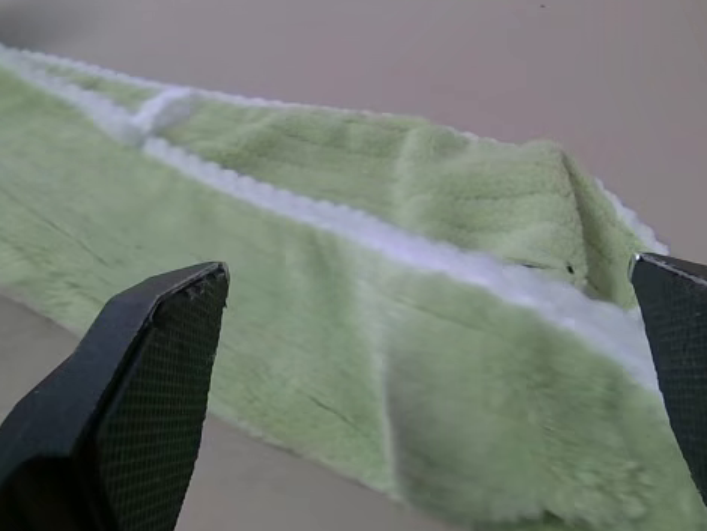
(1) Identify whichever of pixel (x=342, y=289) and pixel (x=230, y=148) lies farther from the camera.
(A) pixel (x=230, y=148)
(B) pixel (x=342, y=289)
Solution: (A) pixel (x=230, y=148)
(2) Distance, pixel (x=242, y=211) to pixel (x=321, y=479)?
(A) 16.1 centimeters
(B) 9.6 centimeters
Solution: (B) 9.6 centimeters
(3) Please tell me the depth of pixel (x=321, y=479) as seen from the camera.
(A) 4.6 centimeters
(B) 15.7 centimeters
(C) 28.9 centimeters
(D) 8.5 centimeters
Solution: (B) 15.7 centimeters
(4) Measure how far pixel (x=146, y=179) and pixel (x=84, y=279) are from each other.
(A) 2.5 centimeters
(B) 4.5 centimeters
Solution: (B) 4.5 centimeters
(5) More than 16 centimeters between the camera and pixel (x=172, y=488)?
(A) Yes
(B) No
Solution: (B) No
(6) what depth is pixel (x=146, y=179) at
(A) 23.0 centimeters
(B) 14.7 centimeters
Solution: (A) 23.0 centimeters
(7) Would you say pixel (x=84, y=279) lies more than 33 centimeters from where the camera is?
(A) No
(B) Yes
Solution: (A) No
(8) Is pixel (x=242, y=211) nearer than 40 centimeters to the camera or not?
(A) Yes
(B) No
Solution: (A) Yes
